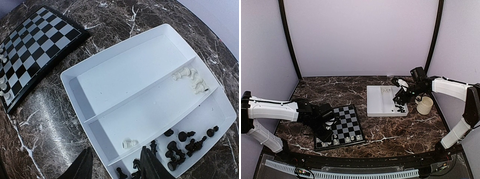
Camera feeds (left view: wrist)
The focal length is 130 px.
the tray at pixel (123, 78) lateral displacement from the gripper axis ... 1.4cm right.
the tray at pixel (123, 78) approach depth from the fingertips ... 17.5cm.
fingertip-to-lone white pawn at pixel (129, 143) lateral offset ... 2.4cm right.
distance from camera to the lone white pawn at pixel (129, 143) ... 21.0cm.
